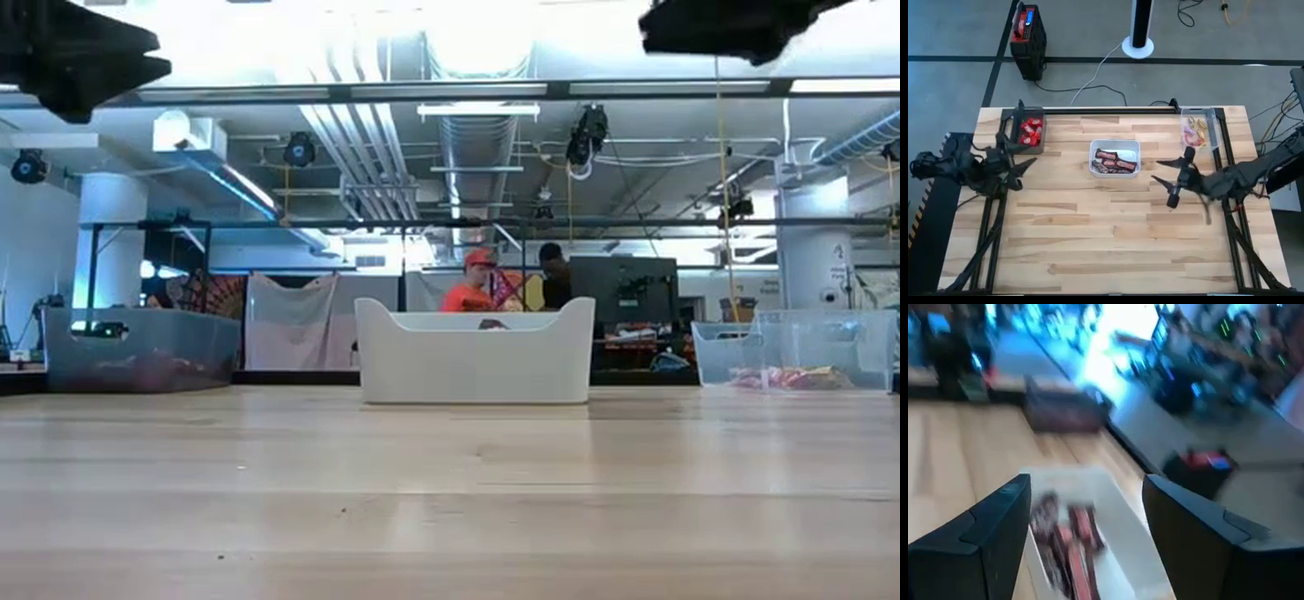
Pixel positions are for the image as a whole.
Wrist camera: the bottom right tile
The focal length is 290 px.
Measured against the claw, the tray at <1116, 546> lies right.
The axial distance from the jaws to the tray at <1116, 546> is 8.8 inches.
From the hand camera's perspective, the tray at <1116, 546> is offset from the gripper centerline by 8.6 inches down.
